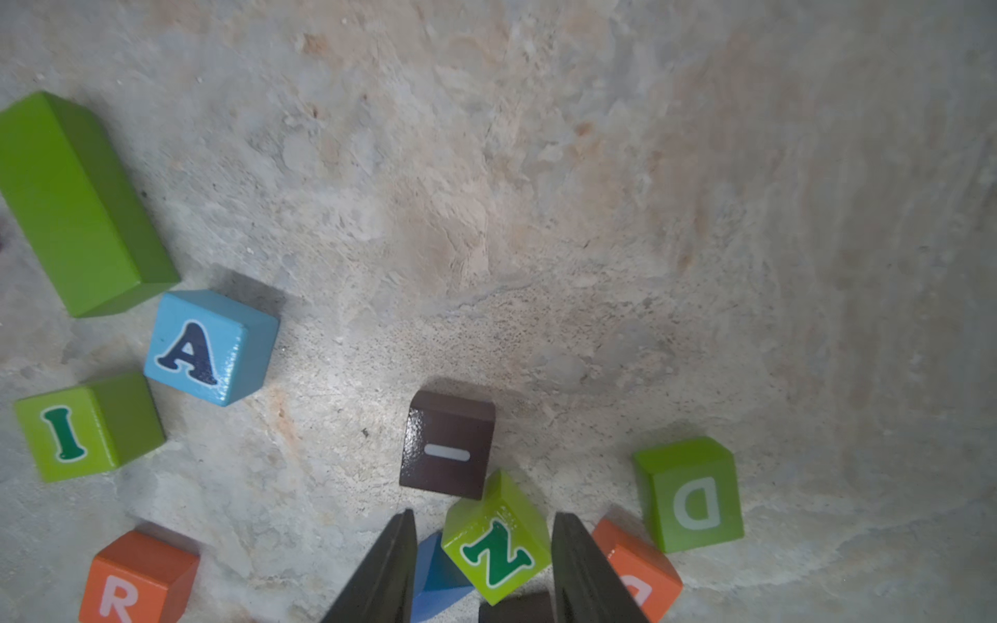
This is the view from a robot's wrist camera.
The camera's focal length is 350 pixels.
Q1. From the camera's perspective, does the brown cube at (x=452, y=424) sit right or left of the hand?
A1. left

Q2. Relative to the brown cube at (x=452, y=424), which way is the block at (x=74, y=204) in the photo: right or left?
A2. left

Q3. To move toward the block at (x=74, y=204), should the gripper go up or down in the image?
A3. up

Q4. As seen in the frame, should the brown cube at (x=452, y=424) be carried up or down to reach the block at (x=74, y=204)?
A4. up

